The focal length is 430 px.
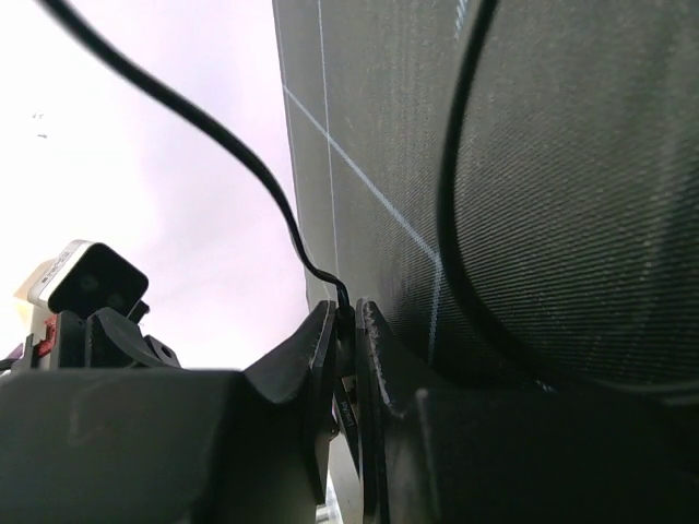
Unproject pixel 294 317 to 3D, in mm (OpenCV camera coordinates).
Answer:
(-62, 60, 464)

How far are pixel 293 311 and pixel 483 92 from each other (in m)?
0.411

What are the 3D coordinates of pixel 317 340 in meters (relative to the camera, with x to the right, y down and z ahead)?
(-0.008, 0.020, 0.106)

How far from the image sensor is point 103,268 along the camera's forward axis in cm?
22.3

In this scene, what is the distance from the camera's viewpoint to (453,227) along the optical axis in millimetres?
83

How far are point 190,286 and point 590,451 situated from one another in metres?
0.413

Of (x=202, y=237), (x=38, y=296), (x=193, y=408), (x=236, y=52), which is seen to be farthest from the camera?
(x=202, y=237)

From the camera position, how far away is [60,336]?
171 mm

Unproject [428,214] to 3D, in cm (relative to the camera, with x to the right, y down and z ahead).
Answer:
(1.7, -1.0, 9.3)

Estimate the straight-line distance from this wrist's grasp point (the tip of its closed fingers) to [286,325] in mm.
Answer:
331

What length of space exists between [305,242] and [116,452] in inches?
11.45

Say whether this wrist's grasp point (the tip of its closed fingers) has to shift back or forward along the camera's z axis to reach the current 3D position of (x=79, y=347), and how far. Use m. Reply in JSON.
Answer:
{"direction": "forward", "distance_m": 0.026}

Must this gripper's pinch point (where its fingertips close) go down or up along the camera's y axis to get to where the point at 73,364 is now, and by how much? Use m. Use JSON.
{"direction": "down", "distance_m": 0.022}

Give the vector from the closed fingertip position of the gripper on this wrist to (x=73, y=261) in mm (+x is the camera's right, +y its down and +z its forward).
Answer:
(-139, -18, 67)

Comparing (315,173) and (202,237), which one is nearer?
(315,173)

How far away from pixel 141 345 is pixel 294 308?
276 millimetres

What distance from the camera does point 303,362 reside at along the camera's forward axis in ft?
0.296

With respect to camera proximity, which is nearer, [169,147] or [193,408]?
[193,408]

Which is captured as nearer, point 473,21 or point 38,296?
point 473,21

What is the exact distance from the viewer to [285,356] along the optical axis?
9.4 cm

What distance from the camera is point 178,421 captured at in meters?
0.032

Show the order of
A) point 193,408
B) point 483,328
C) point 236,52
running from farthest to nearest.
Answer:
point 236,52 > point 483,328 > point 193,408

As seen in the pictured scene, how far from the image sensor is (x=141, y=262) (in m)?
0.379

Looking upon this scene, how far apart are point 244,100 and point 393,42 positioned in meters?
0.252

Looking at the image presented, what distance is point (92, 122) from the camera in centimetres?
30.6

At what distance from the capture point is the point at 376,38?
107mm

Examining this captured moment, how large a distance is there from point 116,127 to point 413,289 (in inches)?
11.56
